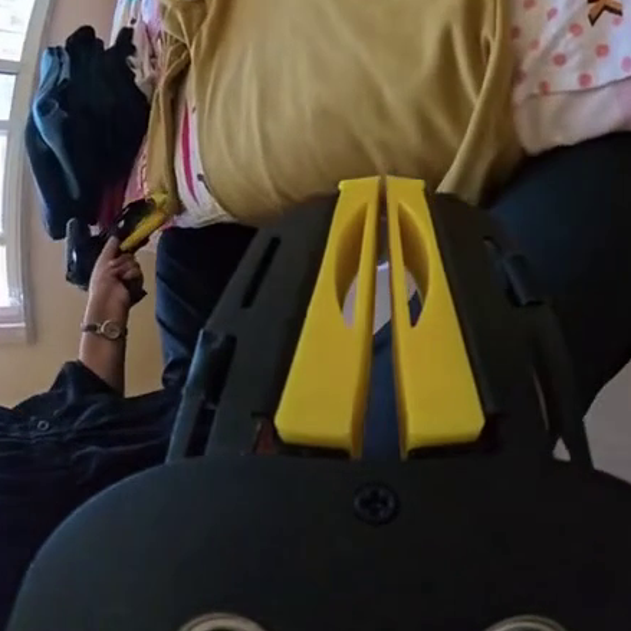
[request] Which is the closer of the two, the surface at [610, 29] or the surface at [104, 467]?
[reply] The surface at [610, 29].
[request] Distance, the surface at [279, 91] to the surface at [104, 467]? (Unit: cm) Roughly is fine.
[reply] 47 centimetres.
[request] Along the optical axis, what's the offset from the surface at [601, 72] to the surface at [252, 141]? (Unit: cm) Roughly is fine.
[reply] 27 centimetres.
[request] How far away does the surface at [279, 91] sit from the point where this was shot? (Unit: cm) Roughly is fine.
[reply] 38 centimetres.
[request] depth of the surface at [95, 463]
(Unit: cm) Roughly is fine.
[reply] 43 centimetres.
[request] How much is the distance from the surface at [252, 141] to the surface at [601, 72]? (Unit: cm) Roughly is fine.
[reply] 38 centimetres.
[request] Work out how far the surface at [269, 92] is from the camera's viewpoint. (Unit: cm) Roughly is fine.
[reply] 40 centimetres.
[request] Tell me the distance between the surface at [95, 463] and the surface at [269, 92]. (Unit: cm) Roughly is fine.
[reply] 47 centimetres.
